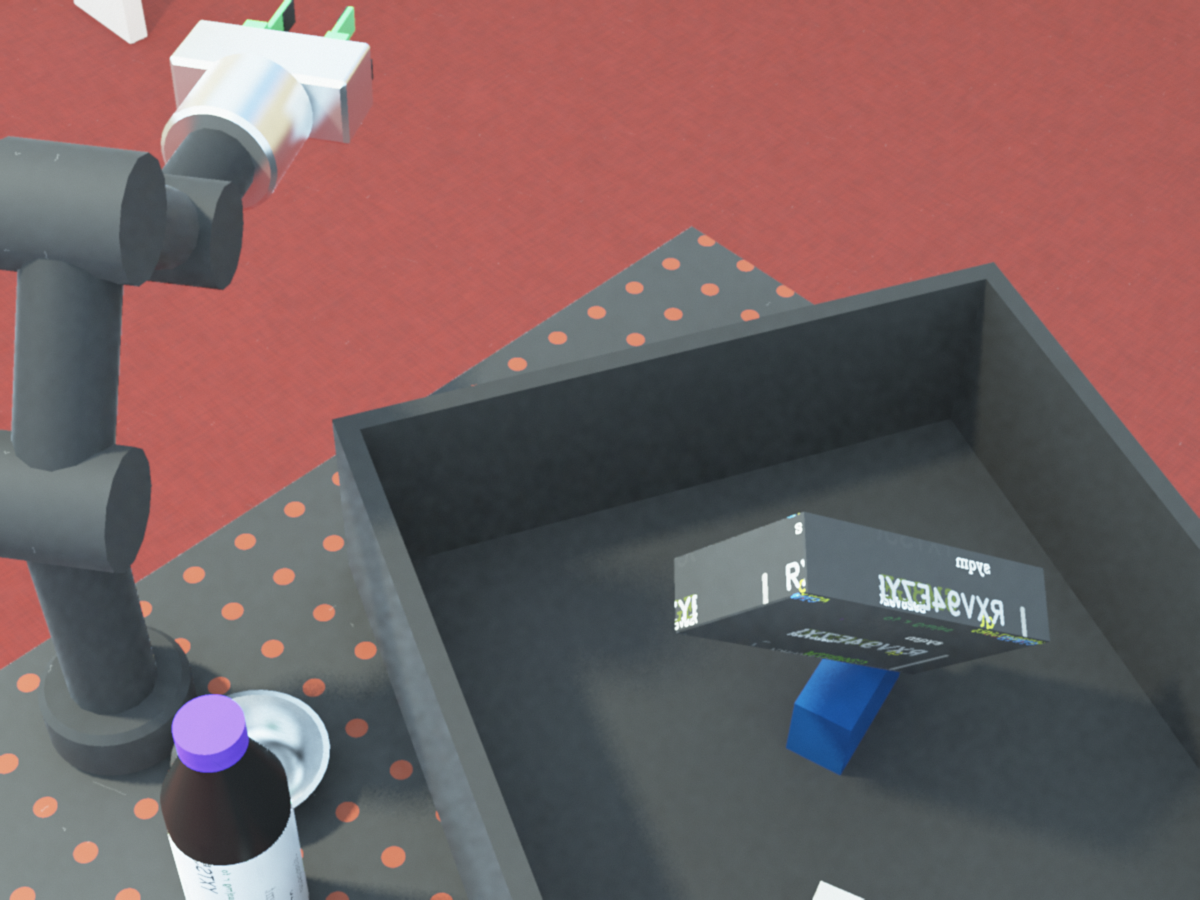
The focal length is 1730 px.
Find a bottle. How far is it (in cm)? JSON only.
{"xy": [229, 809], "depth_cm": 73.7}
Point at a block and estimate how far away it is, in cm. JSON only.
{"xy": [837, 711], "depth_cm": 88.9}
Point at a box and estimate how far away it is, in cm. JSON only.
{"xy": [858, 596], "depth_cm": 77.7}
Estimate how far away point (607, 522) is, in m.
1.027
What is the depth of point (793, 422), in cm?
104.0
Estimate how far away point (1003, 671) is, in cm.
96.1
